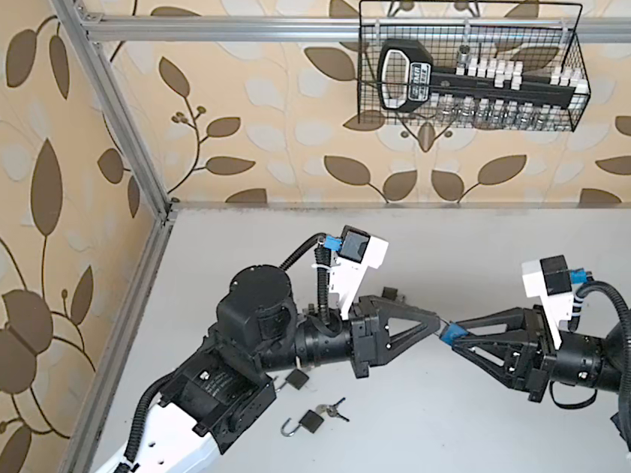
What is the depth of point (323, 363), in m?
0.564
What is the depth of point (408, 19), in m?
0.938
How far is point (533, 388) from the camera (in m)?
0.571
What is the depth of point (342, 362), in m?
0.576
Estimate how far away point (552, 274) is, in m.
0.552
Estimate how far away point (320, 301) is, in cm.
53.9
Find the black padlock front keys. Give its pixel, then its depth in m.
(312, 420), 0.915 m
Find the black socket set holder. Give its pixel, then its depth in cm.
(409, 77), 85.8 cm
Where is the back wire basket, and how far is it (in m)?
(423, 65), 0.840 m
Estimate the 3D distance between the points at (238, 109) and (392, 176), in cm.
34.4
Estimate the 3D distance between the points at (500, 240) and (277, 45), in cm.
60.3
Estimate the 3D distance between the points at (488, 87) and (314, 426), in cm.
60.7
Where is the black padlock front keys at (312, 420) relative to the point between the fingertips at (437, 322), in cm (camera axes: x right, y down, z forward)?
-18.2, 19.7, 30.9
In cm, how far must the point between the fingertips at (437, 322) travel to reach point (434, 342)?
2.2
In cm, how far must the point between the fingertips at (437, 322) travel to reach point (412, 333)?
3.1
